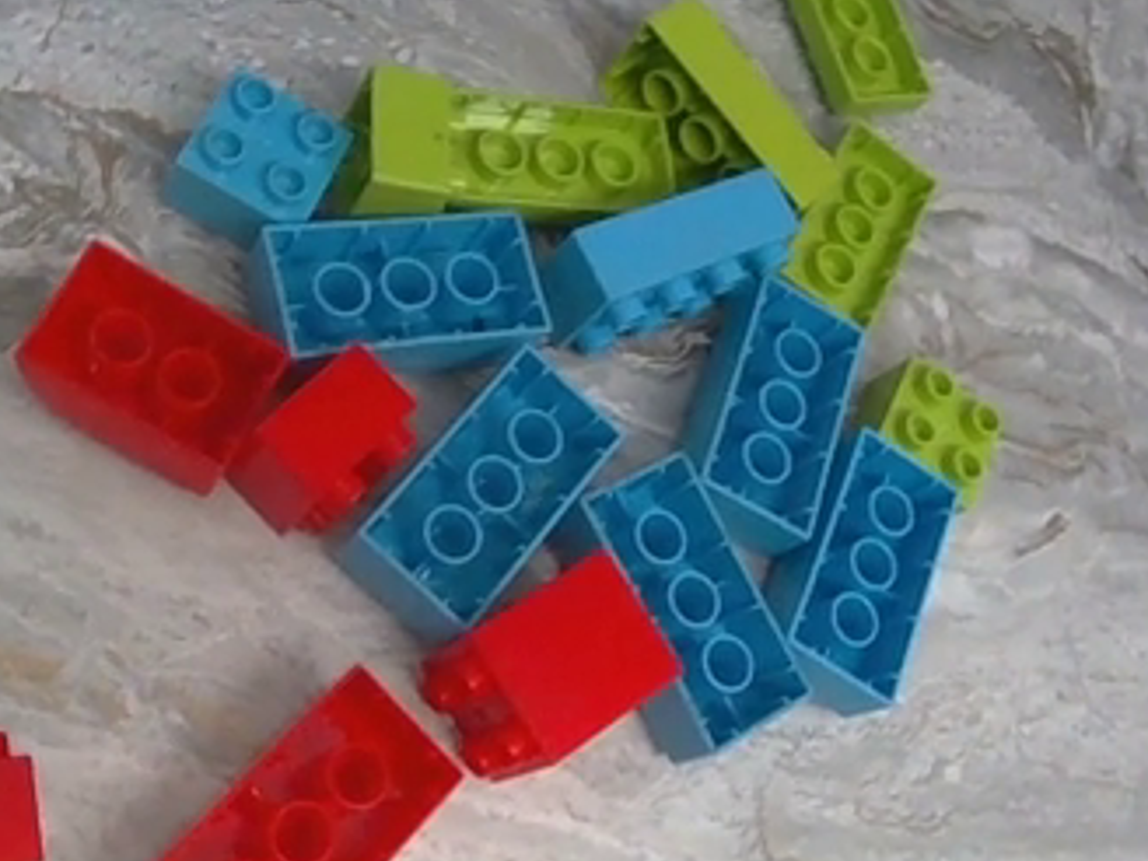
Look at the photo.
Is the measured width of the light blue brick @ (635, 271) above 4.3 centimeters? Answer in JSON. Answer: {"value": false}
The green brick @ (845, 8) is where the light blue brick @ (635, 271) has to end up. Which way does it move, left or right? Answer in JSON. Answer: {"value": "right"}
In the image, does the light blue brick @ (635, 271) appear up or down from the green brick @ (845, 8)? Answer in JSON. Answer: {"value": "down"}
